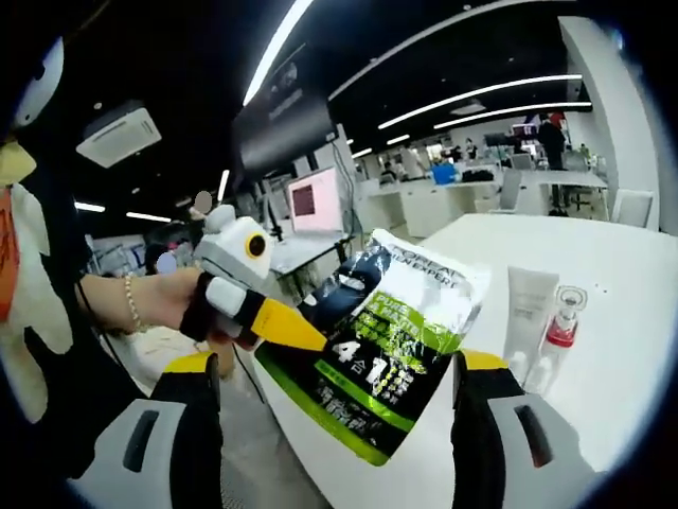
Guess how far the spot at (x=389, y=112) is from the lens. Use a full sentence.

The spot at (x=389, y=112) has a depth from the camera of 426 cm.

Which is farther away in this picture, the spot at (x=479, y=111) or the spot at (x=356, y=428)? Use a full sentence.

Measured from the camera, the farther of the spot at (x=479, y=111) and the spot at (x=356, y=428) is the spot at (x=479, y=111).

I want the one farther from the camera, the spot at (x=497, y=256) or the spot at (x=476, y=108). Use a full sentence.

Of the spot at (x=497, y=256) and the spot at (x=476, y=108), the one with the larger depth is the spot at (x=476, y=108).

For this image, determine the depth of the spot at (x=396, y=210). Use a full sentence.

Seen from the camera, the spot at (x=396, y=210) lies at a depth of 388 cm.

Let me know the depth of the spot at (x=510, y=304). Use a full sentence.

The camera sees the spot at (x=510, y=304) at a depth of 18 cm.

How far would I have to move to get from the spot at (x=476, y=108) to the spot at (x=389, y=112) in a straight line? Use a full sentence.

The real-world distance between the spot at (x=476, y=108) and the spot at (x=389, y=112) is approximately 225 cm.

